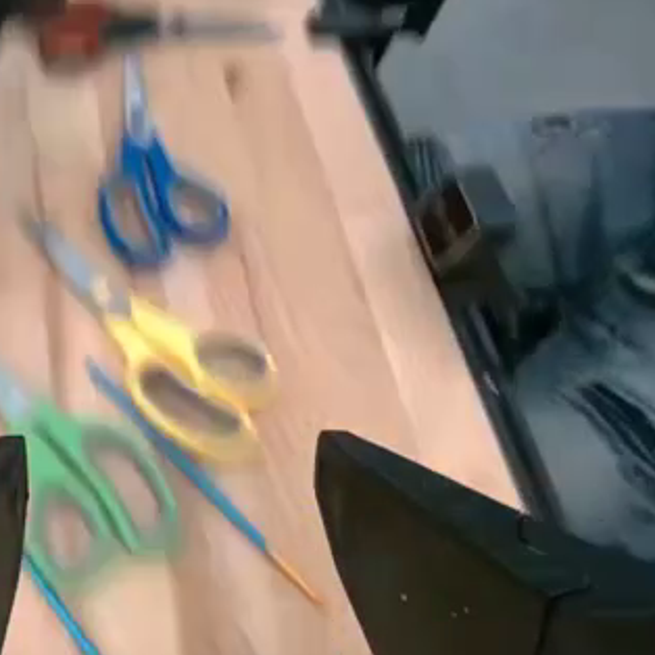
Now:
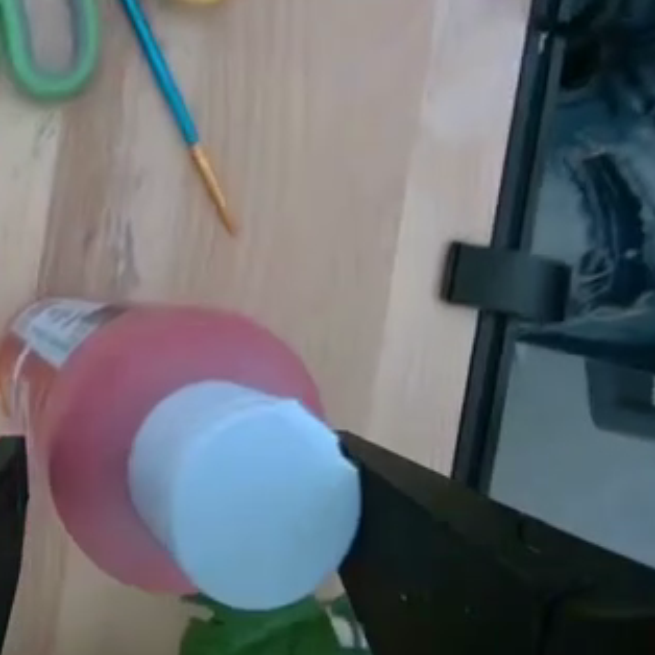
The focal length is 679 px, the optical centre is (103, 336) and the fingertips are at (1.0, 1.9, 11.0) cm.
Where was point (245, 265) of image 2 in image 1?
[337, 632]
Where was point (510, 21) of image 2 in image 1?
[457, 380]
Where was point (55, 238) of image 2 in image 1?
out of view
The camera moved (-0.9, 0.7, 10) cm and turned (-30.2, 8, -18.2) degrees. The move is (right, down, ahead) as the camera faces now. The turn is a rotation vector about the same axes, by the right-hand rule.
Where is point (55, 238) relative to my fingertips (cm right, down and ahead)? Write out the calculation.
Same point in image 1: out of view, so can't triangulate
Depth ≈ 23.7 cm
Right of the camera = (x - centre x) * depth / focal length = (55 - 103) * 23.7 / 679 = -1.7 cm
Down from the camera = (y - centre y) * depth / focal length = (238 - 336) * 23.7 / 679 = -3.4 cm
Offset = (right, down, depth) - fingertips = (-1.7, -3.4, 23.7) - (1.0, 1.9, 11.0) = (-2.7, -5.3, 12.7) cm
Is that point where the fingertips would close? no
